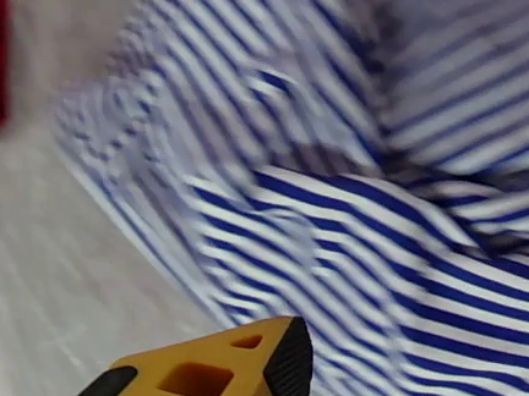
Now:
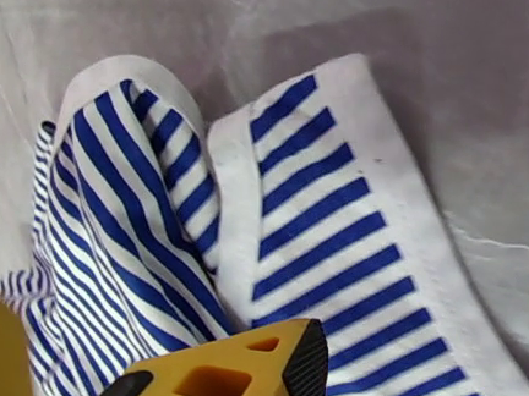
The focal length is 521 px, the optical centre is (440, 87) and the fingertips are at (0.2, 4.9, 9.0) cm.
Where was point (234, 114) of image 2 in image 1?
out of view
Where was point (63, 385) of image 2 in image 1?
[135, 156]
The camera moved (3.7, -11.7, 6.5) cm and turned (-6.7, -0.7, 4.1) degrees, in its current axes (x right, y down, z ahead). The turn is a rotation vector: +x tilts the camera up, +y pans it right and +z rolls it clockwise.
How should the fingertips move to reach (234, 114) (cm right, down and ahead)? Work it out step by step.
Match in image 1: out of view, so can't triangulate
Depth by eye ≈ 12.4 cm
Right of the camera ≈ -5.2 cm
Down from the camera ≈ 0.7 cm
Offset = (right, down, depth) - fingertips = (-5.2, 0.7, 12.4) - (0.2, 4.9, 9.0) = (-5.4, -4.2, 3.4) cm
Is that point where the fingertips would close? no
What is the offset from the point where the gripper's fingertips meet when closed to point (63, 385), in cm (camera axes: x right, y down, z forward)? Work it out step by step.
Match in image 1: (135, 156)
Lens distortion: too large to triangulate
Depth by eye ≈ 14.8 cm
Right of the camera ≈ -17.1 cm
Down from the camera ≈ 13.5 cm
Offset = (right, down, depth) - fingertips = (-17.1, 13.5, 14.8) - (0.2, 4.9, 9.0) = (-17.3, 8.6, 5.8) cm
Is that point where the fingertips would close? no
